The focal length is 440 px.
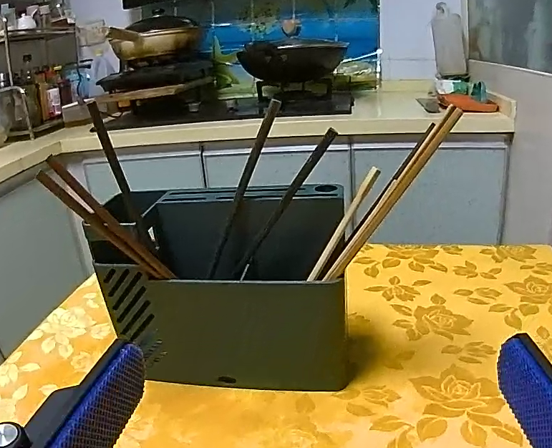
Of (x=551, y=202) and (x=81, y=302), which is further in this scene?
(x=551, y=202)

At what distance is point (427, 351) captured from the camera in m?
0.396

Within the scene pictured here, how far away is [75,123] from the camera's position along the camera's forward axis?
137.6cm

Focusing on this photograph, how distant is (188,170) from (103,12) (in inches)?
36.77

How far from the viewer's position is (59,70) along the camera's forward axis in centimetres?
145.9

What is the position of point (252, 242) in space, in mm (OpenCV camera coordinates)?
(-19, 15, 360)

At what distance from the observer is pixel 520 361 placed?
3.61 inches

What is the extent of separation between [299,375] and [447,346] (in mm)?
152

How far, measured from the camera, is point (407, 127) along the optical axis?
3.163 ft

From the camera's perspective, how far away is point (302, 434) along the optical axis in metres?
0.321

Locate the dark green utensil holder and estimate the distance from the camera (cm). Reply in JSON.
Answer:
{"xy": [247, 331], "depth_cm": 34.8}

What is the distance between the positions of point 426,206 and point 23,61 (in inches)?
54.20

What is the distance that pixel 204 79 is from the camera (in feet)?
4.443

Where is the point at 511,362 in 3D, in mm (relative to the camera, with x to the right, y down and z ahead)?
(59, 36, 97)

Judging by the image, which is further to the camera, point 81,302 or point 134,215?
point 81,302

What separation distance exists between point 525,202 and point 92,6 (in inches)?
65.33

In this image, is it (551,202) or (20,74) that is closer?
(551,202)

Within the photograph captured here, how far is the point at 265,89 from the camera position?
51.51 inches
